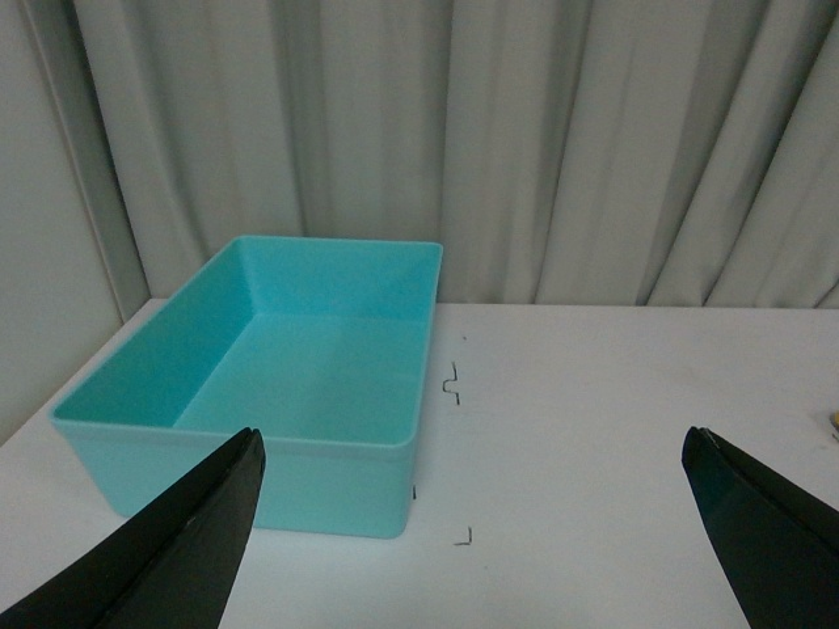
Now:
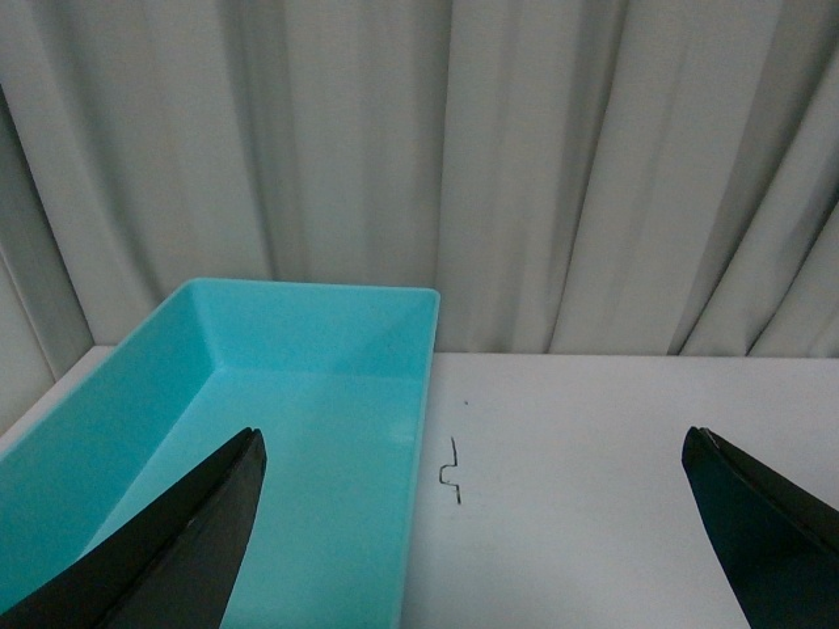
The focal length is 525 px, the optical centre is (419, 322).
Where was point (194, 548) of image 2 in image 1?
on the gripper
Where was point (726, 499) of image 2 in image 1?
on the gripper
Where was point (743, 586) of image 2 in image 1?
on the gripper
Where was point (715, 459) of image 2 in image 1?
on the gripper
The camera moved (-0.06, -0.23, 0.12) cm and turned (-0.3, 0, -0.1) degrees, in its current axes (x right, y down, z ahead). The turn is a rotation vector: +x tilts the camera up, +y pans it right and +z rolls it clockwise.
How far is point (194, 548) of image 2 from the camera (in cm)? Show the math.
In image 1: it moves with the camera, so can't triangulate
Depth ≈ 7.5 cm
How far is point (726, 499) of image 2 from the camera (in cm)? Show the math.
In image 1: it moves with the camera, so can't triangulate
Depth ≈ 8.8 cm
